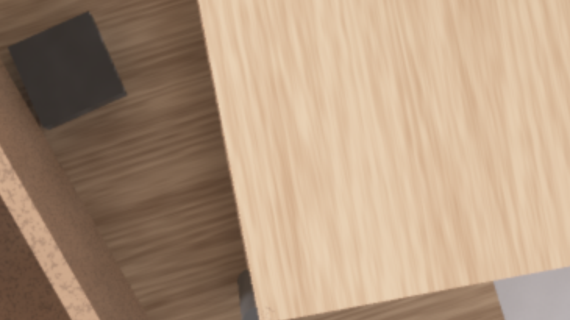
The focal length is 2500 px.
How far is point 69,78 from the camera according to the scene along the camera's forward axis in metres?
0.855

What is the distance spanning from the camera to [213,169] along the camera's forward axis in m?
0.887

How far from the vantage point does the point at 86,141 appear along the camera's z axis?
88.6 cm

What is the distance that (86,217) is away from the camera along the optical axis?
33.83 inches
